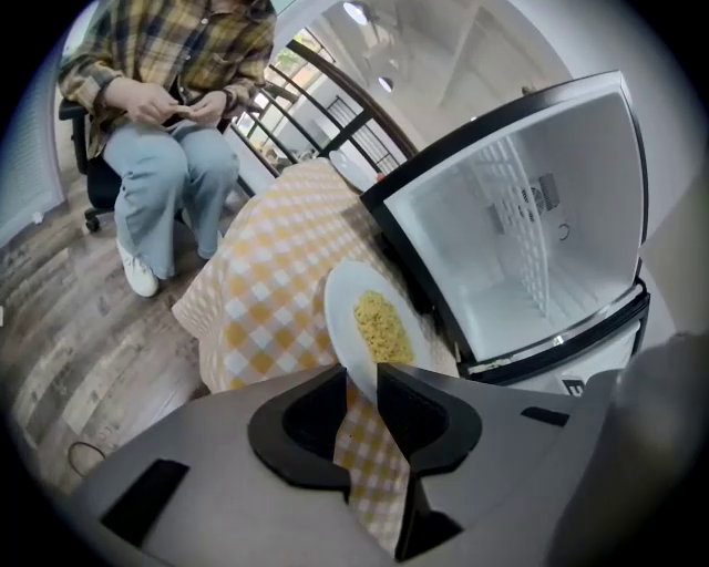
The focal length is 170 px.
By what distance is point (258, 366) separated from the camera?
7.8 cm

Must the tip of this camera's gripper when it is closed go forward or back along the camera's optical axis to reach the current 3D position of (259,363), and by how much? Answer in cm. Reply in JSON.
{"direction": "back", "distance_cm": 3.1}

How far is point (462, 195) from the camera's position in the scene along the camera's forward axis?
1.020ft

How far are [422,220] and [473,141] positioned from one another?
0.246 m

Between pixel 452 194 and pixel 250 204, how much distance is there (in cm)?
37.6

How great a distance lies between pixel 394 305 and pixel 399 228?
0.300ft

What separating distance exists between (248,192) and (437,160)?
4.318 ft

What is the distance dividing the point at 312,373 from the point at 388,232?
0.171 meters

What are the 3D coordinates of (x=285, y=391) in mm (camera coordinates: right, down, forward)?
(-34, 52, 67)

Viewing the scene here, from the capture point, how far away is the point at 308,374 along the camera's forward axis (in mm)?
89

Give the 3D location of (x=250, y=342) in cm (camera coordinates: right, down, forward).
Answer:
(-6.0, 3.5, 8.1)

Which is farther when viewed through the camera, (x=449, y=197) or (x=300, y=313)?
(x=449, y=197)

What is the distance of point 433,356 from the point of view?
0.786 feet

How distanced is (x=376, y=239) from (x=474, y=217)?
0.862 ft

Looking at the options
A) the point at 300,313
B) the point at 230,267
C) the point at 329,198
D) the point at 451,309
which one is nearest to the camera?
the point at 230,267

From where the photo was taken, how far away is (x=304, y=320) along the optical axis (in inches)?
4.43

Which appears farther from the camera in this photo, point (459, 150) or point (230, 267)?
point (459, 150)

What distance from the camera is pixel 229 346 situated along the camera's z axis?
0.072 meters

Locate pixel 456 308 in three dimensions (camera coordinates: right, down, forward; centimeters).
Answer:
(15.8, 4.5, 24.5)

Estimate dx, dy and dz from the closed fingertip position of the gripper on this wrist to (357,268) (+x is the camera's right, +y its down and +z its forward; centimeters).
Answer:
(-0.9, -6.5, 4.9)

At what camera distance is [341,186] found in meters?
0.261

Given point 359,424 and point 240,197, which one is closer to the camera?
point 359,424

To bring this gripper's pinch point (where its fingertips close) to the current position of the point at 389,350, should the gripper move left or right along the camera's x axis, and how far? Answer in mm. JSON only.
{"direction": "right", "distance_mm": 22}

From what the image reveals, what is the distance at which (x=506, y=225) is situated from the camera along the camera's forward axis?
31.1cm

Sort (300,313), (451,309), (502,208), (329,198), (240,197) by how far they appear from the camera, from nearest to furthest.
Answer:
(300,313)
(329,198)
(451,309)
(502,208)
(240,197)

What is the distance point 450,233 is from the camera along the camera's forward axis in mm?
364

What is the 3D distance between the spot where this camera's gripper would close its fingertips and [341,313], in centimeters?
4.3
